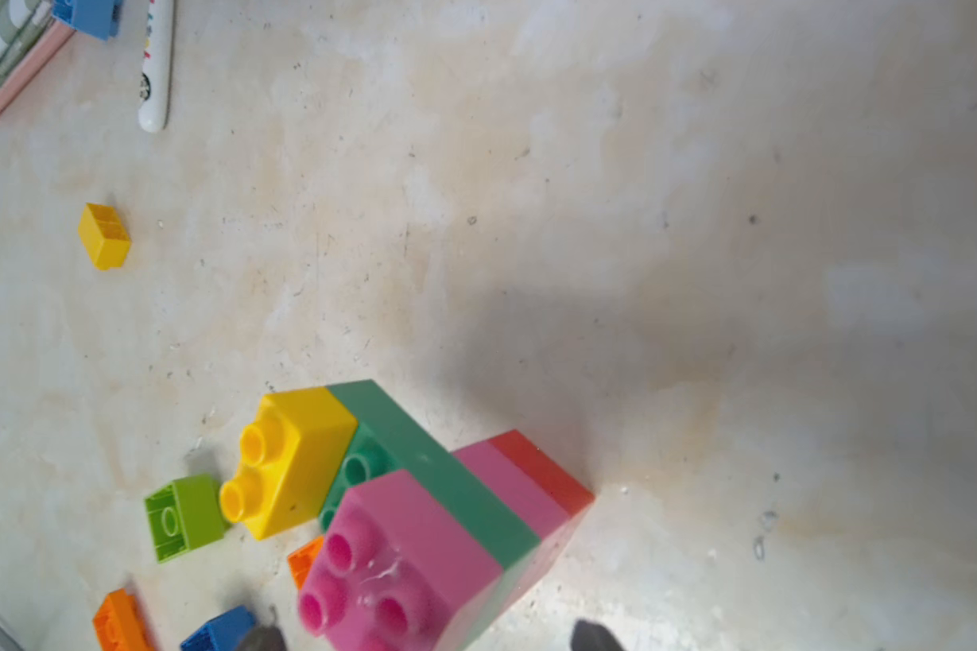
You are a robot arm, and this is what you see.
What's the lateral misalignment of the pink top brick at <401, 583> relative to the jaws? 0.2 inches to the left.
